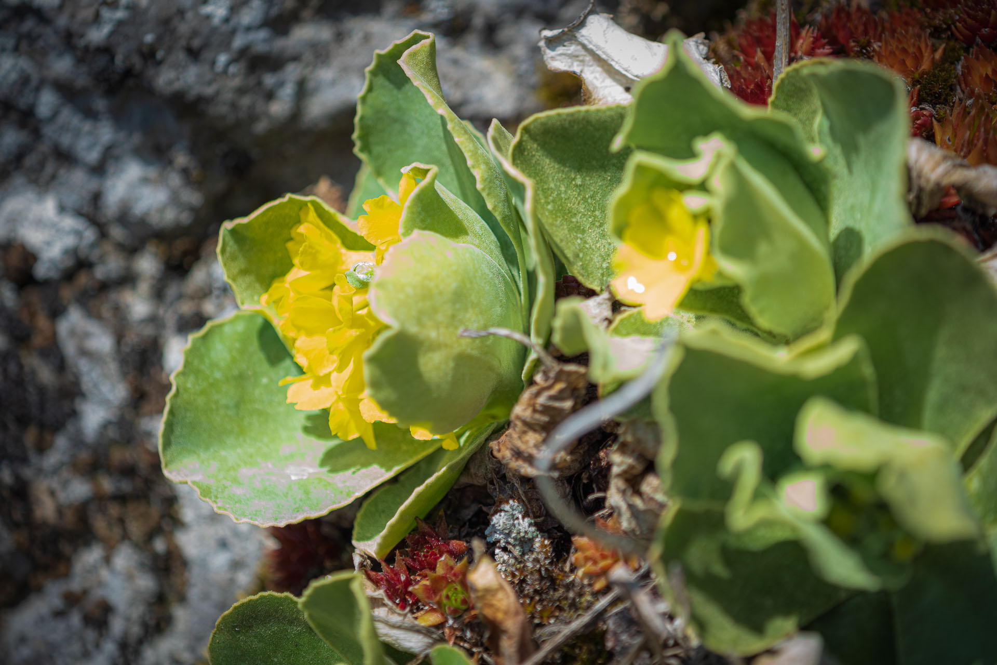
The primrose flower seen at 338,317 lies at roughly 14.3 cm from the camera.
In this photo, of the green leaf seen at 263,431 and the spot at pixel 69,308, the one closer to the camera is the green leaf seen at 263,431.
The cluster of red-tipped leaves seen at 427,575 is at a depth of 13.9 cm.
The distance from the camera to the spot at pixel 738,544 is 10.1 cm.
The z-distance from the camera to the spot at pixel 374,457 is 14.7 cm.
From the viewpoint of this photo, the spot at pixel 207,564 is 21.1 cm away.
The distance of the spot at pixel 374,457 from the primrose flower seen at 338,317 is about 2.5 cm.
